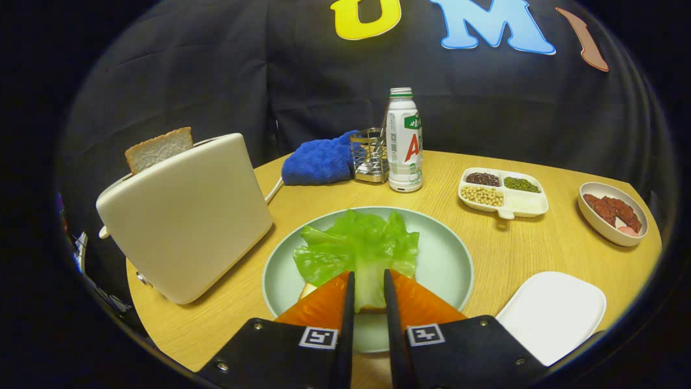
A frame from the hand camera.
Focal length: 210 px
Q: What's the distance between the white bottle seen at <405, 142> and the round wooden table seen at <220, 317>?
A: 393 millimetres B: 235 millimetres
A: A
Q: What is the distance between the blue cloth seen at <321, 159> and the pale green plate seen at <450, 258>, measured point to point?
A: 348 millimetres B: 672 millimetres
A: A
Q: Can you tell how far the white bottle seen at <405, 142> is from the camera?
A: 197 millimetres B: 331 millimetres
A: B
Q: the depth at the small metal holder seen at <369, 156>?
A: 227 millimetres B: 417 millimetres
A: B
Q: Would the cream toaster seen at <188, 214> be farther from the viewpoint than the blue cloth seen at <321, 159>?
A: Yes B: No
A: B
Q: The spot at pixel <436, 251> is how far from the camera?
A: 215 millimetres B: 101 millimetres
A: A
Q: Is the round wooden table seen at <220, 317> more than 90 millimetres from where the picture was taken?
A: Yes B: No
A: A
